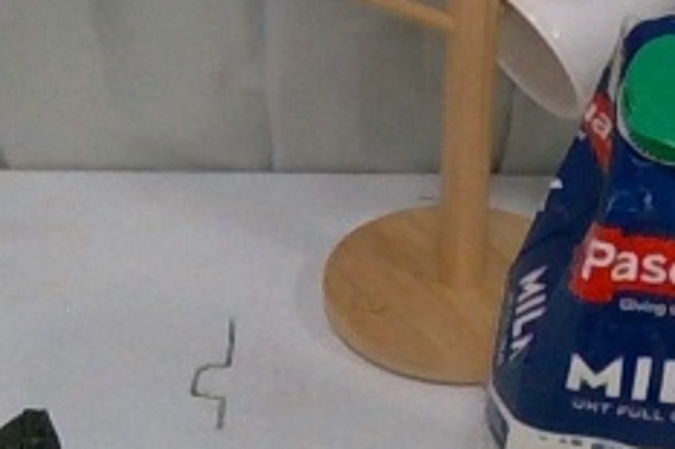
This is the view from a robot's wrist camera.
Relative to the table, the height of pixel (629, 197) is 7.3 inches.
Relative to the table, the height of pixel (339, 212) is 0.0 inches.
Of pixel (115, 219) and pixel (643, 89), pixel (115, 219) is lower.
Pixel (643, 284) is 6.5 inches above the table.
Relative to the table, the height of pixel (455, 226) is 1.9 inches.
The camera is 13.1 inches above the table.
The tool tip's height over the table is 10.3 inches.
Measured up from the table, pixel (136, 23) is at 3.8 inches.
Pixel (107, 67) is 2.9 inches above the table.
